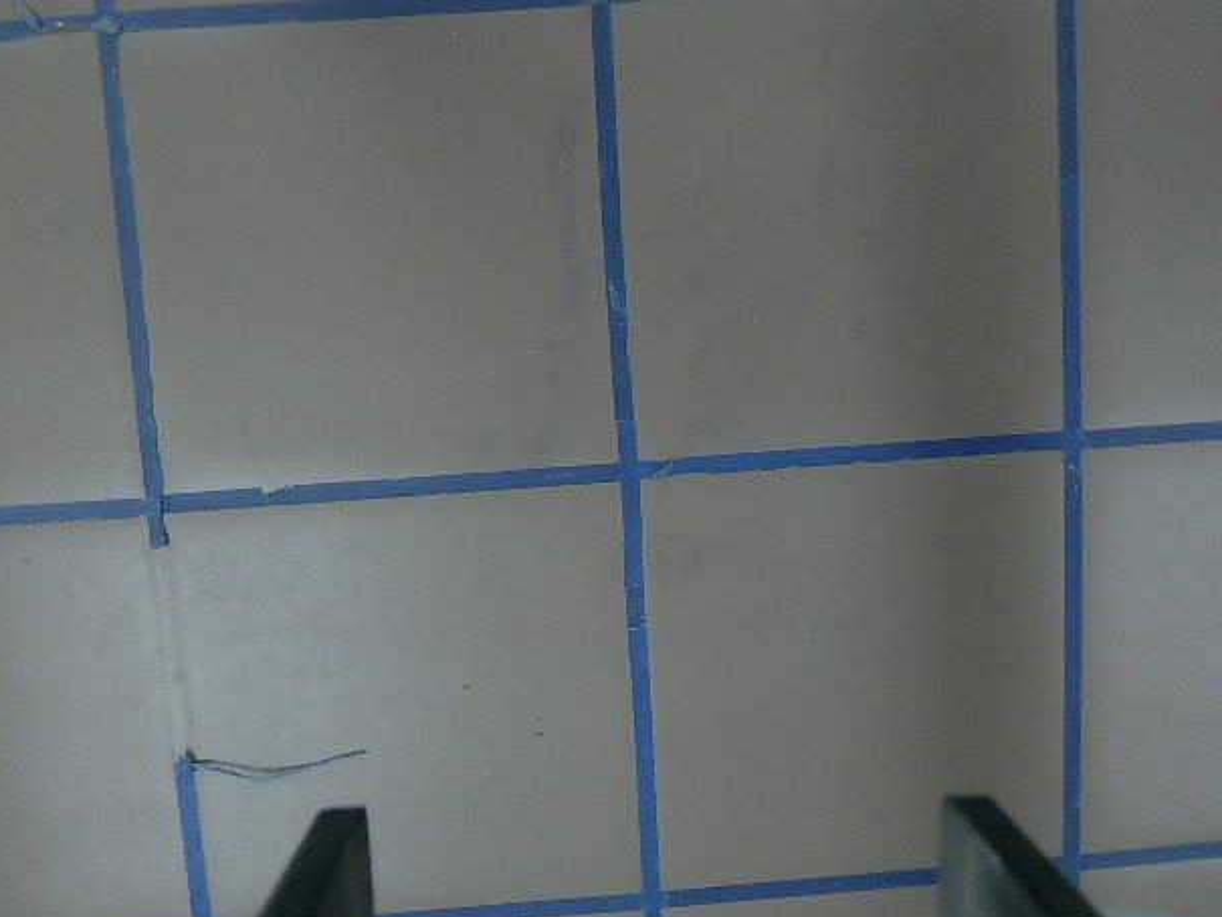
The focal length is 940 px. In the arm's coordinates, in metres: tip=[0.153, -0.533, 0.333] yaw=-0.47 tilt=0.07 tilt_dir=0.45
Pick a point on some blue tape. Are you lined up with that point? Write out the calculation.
Blue tape: at (186, 792)
Spot straight below the gripper: (579, 567)
Gap right in the image ~ -0.216 m
Gap up in the image ~ -0.118 m
Image right, in the arm's axes = (cos(yaw), sin(yaw)) = (cos(-0.47), sin(-0.47)) = (0.892, -0.453)
Image up, in the arm's axes = (-sin(yaw), cos(yaw)) = (0.453, 0.892)
Move = gap right * image right + gap up * image up = -0.216 * (0.892, -0.453) + (-0.118) * (0.453, 0.892) = (-0.246, -0.007) m
New position = tip + move = (0.153, -0.533) + (-0.246, -0.007) = (-0.093, -0.540) m
Length of the move = sqrt((-0.246)**2 + (-0.007)**2) = 0.246 m
Lined up (within 0.02 m)? 0.246 >= 0.02, so no
